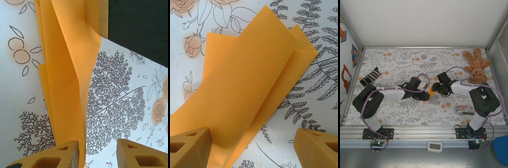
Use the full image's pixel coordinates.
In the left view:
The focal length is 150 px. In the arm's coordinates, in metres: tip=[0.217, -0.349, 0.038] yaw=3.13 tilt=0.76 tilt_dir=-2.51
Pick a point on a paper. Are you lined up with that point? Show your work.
Paper: pixel (68, 76)
Spot straight below the gripper: (77, 136)
Gap right in the picture ≈ -0.008 m
Gap up in the picture ≈ 0.046 m
Picture right, in the arm's axes = (cos(yaw), sin(yaw)) = (cos(3.13), sin(3.13)) = (-1.000, 0.012)
Picture up, in the arm's axes = (-sin(yaw), cos(yaw)) = (-0.012, -1.000)
Move = gap right * picture right + gap up * picture up = -0.008 * (-1.000, 0.012) + 0.046 * (-0.012, -1.000) = (0.007, -0.046) m
Goal = tip + move = (0.217, -0.349) + (0.007, -0.046) = (0.224, -0.395) m
Length of the move = sqrt(0.007^2 + (-0.046)^2) = 0.047 m
Lined up (within 0.02 m)? 0.047 >= 0.02, so no
